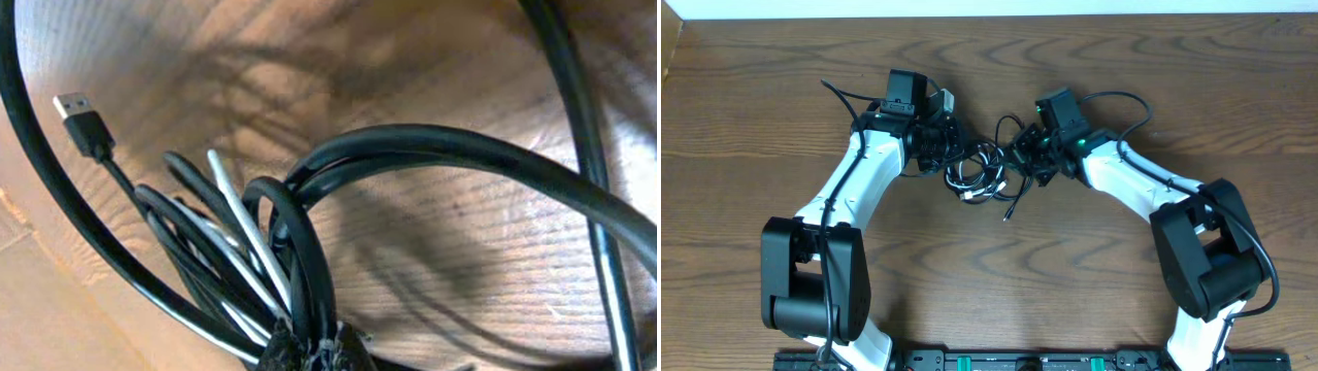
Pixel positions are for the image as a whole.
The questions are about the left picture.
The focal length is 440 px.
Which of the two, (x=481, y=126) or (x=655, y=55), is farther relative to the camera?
(x=481, y=126)

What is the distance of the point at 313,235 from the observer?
9.8 cm

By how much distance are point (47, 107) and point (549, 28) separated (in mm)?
310

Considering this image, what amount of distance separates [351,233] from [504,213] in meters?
0.058

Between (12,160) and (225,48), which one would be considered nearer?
(225,48)

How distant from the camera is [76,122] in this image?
16.4 cm

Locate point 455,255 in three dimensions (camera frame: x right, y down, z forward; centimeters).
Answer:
(3.7, 2.1, 13.0)

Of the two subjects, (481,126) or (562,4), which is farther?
(481,126)

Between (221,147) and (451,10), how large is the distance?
111 mm

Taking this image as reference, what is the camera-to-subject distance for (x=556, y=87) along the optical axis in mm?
88

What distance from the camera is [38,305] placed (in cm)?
67.6

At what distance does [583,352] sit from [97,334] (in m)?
0.780

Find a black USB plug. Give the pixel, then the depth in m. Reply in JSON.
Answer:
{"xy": [82, 118], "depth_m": 0.166}

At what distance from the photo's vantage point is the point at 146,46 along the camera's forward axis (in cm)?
16.9

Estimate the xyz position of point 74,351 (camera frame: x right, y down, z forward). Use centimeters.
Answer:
(-42.1, 27.4, 68.9)

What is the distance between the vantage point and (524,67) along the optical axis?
0.090 meters

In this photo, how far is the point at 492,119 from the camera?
0.327 ft

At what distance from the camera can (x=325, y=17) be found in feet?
0.364
